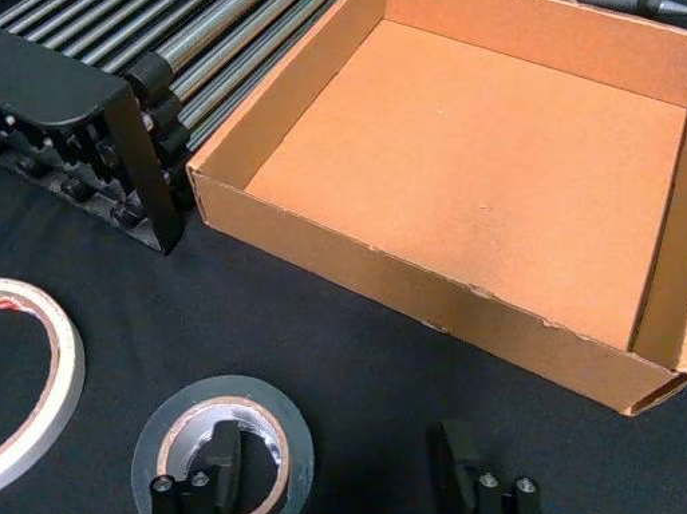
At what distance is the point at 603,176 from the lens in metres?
0.274

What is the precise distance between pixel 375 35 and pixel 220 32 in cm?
14.5

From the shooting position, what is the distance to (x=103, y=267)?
0.780 ft

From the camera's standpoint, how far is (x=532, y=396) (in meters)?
0.206

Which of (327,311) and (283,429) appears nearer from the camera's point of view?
(283,429)

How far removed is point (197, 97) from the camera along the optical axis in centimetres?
22.5

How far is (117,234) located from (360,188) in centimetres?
12.0

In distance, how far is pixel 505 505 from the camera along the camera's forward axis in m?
0.153

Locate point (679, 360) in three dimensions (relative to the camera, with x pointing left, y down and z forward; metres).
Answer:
(-0.109, 0.034, 0.172)

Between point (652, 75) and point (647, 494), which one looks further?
point (652, 75)

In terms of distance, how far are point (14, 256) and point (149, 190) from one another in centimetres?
8.7

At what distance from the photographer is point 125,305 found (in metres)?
0.226

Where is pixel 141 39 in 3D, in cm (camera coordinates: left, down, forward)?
(12.2, -13.1, 31.6)

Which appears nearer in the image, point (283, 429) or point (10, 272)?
point (283, 429)

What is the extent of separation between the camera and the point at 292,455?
0.177m

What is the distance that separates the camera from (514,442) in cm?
19.5

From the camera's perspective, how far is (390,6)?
0.344 m

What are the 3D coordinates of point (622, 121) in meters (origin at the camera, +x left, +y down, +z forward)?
(-0.153, -0.074, 0.297)

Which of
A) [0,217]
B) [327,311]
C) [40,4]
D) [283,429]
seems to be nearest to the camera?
[283,429]

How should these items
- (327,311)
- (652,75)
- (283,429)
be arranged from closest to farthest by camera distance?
1. (283,429)
2. (327,311)
3. (652,75)

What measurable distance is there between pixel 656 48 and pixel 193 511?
0.313 m

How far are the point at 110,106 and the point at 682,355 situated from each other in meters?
0.204
